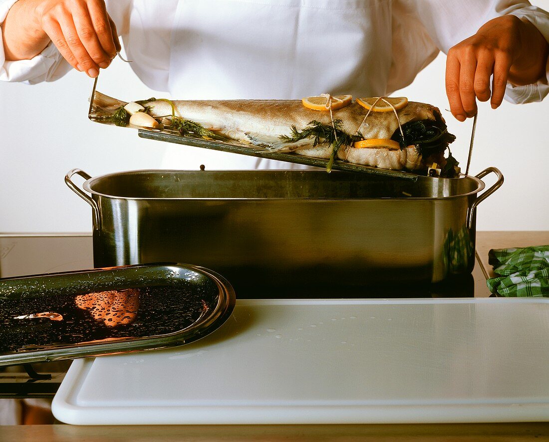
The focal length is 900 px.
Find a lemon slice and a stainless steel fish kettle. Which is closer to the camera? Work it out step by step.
Lemon slice: pixel (382, 104), depth ≈ 111.7 cm
Stainless steel fish kettle: pixel (289, 223), depth ≈ 101.3 cm
Depths: 101.3 < 111.7
Closer to the camera: stainless steel fish kettle
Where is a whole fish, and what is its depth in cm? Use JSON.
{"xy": [298, 118], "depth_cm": 110.9}
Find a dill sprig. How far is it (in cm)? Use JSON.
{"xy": [324, 136], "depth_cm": 110.0}
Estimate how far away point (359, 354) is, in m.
0.884
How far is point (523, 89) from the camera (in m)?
1.305
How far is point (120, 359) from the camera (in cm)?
87.2
